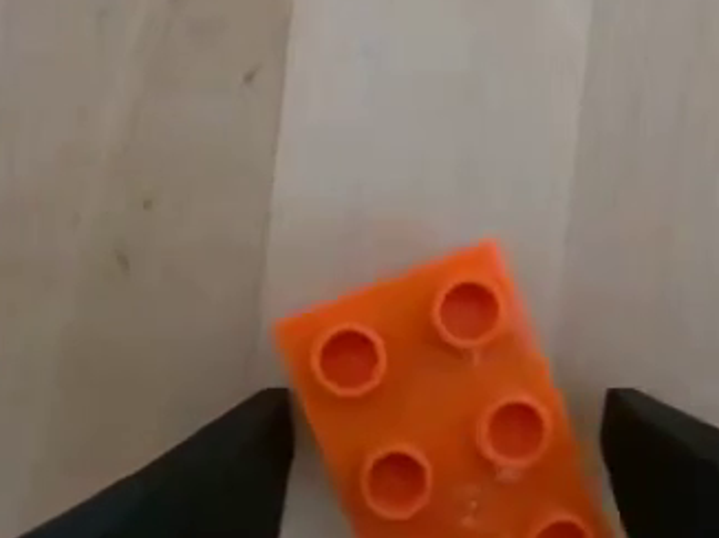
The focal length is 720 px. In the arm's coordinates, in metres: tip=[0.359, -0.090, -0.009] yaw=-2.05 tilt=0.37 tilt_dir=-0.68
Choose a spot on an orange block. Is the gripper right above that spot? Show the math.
Orange block: at (464, 461)
Going straight down, the gripper lands at: (445, 414)
Offset right in the picture ~ -0.001 m
Offset up in the picture ~ -0.004 m
Picture right, in the arm's axes = (cos(yaw), sin(yaw)) = (cos(-2.05), sin(-2.05)) = (-0.461, -0.887)
Picture up, in the arm's axes = (-sin(yaw), cos(yaw)) = (0.887, -0.461)
Move = offset right * picture right + offset up * picture up = -0.001 * (-0.461, -0.887) + (-0.004) * (0.887, -0.461) = (-0.003, 0.003) m
Goal = tip + move = (0.359, -0.090) + (-0.003, 0.003) = (0.356, -0.087) m
Length of the move = sqrt((-0.003)**2 + 0.003**2) = 0.004 m
Lined up (within 0.02 m)? 0.004 < 0.02, so yes
